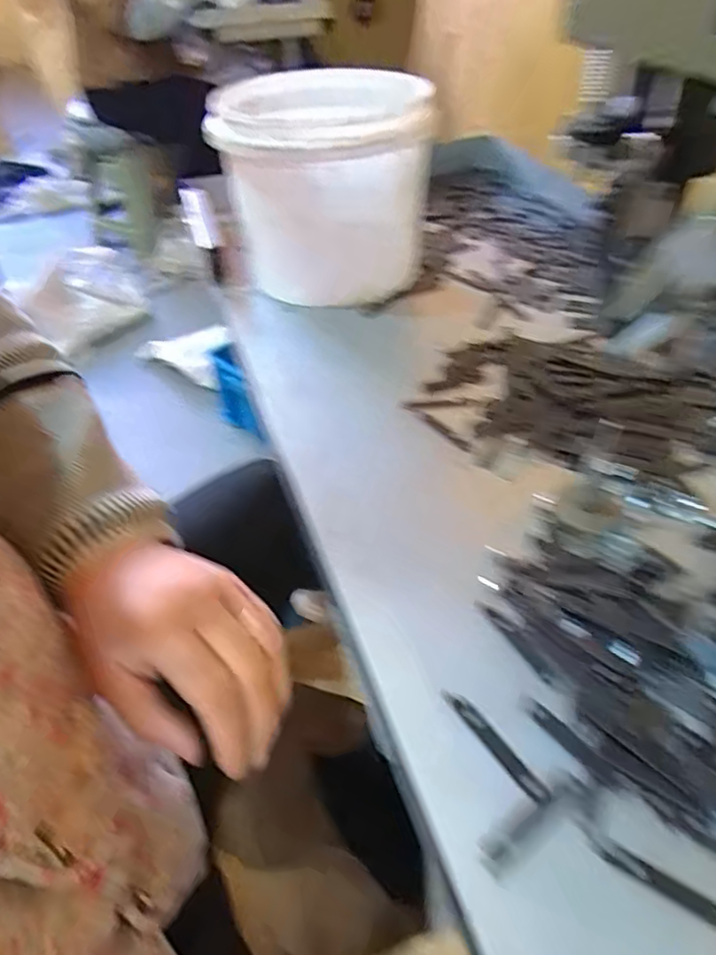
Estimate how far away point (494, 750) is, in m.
0.281
